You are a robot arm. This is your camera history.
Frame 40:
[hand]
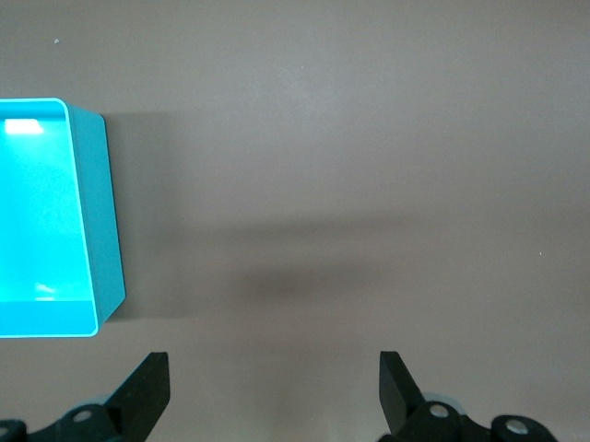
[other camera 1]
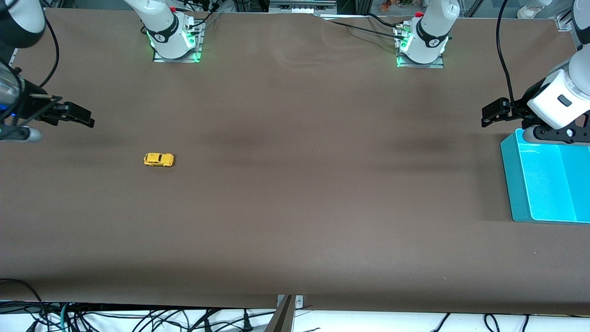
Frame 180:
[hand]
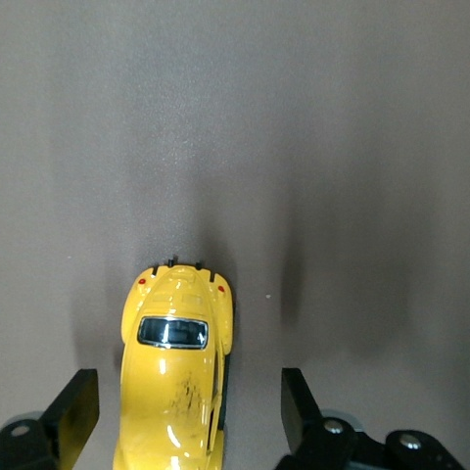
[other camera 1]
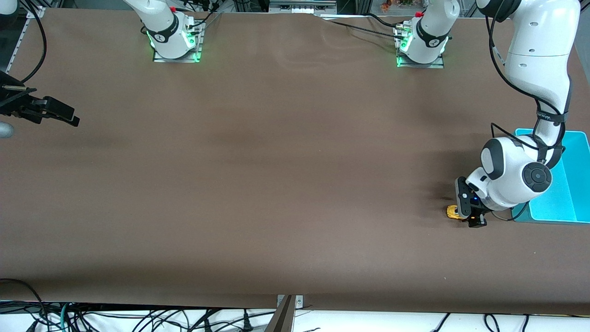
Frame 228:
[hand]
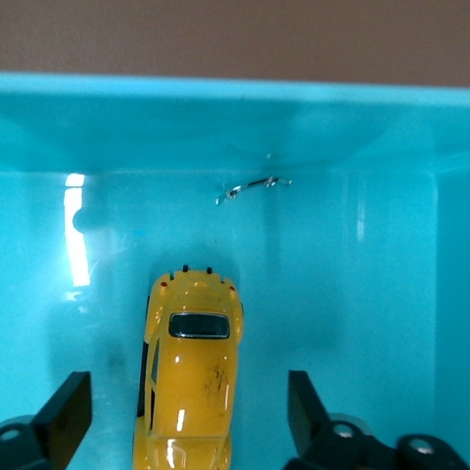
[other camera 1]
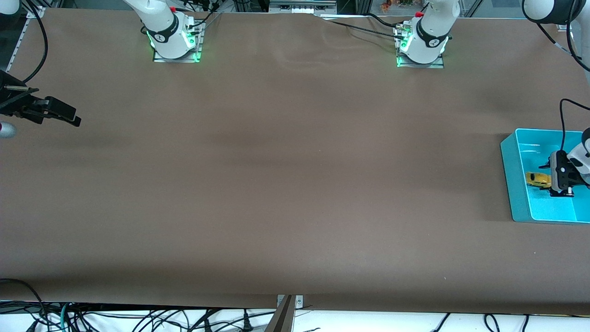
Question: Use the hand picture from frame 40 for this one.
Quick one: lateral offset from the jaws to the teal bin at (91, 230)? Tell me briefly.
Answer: Should be 273 millimeters to the left.

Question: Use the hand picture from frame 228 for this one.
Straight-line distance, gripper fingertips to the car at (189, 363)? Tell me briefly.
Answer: 17 millimeters in a straight line.

